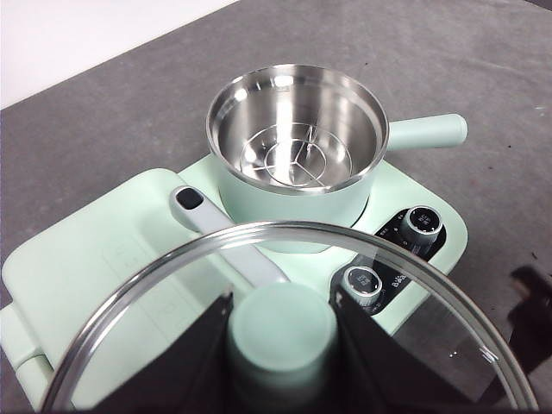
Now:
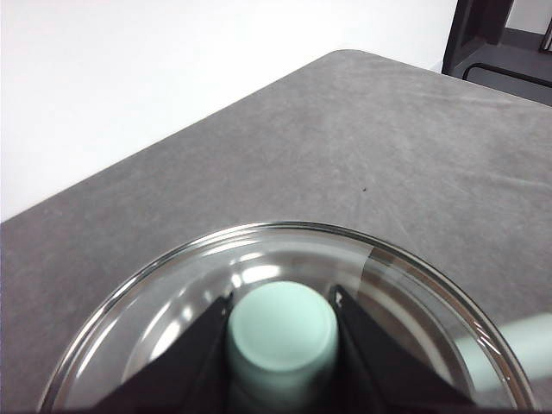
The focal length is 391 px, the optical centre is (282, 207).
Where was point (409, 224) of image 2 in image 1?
[395, 90]
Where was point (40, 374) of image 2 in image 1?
[134, 158]
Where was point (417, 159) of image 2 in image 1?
[413, 43]
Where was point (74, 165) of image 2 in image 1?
[140, 28]
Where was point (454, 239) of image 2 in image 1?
[426, 101]
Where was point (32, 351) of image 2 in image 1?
[127, 146]
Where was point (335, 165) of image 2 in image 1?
[346, 44]
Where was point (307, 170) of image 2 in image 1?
[322, 46]
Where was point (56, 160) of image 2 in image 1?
[128, 23]
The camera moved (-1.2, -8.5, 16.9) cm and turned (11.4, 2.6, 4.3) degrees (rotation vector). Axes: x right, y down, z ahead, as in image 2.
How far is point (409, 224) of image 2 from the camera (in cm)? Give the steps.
Same point in image 1: (395, 90)
Lens distortion: small
With the camera's turn undone = (395, 90) rotated by (-11.4, -2.6, -4.3) degrees = (366, 165)
Shift in y = 165 − 224 = -59 px
Pixels from centre = 165 − 207 = -42 px
Depth = (focal length × move down − pixels from centre × move ahead) / shift = (391 × (-8.5) − (-42) × 16.9) / (-59) = (-3323.5 − (-709.8)) / (-59) = -2613.7 / (-59) = 44.3 cm
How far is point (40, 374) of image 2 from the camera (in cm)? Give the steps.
Same point in image 1: (134, 158)
Lens distortion: small
With the camera's turn undone = (134, 158) rotated by (-11.4, -2.6, -4.3) degrees = (113, 248)
Shift in y = 248 − 374 = -126 px
Pixels from centre = 248 − 207 = 41 px
Depth = (focal length × move down − pixels from centre × move ahead) / shift = (391 × (-8.5) − 41 × 16.9) / (-126) = (-3323.5 − 692.9) / (-126) = -4016.4 / (-126) = 31.9 cm
